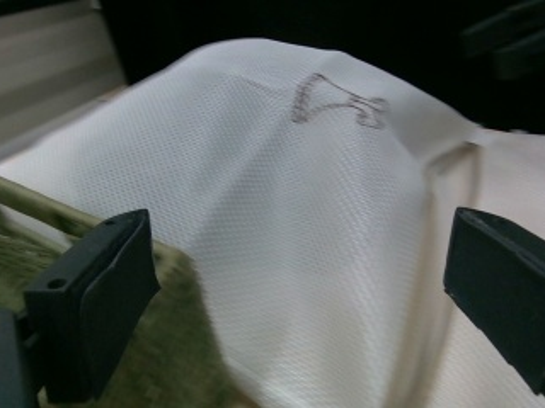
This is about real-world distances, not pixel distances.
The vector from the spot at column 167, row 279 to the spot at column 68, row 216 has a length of 69 millimetres.
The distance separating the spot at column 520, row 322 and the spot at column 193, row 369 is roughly 135 millimetres.
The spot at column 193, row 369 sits 165 millimetres from the camera.
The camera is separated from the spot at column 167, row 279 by 137 millimetres.
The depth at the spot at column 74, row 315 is 63 millimetres.
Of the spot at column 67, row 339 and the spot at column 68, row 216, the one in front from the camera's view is the spot at column 67, row 339.
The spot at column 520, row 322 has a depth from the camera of 73 millimetres.
